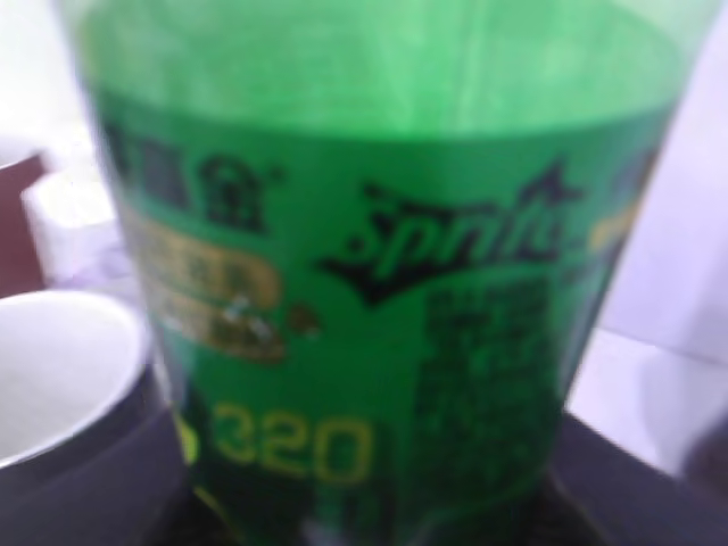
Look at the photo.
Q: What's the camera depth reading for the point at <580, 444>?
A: 7.5 centimetres.
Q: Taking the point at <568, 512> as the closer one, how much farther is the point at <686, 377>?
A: 25.2 centimetres.
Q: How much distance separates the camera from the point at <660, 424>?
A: 27.9 centimetres.
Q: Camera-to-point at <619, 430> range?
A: 27.1 centimetres.
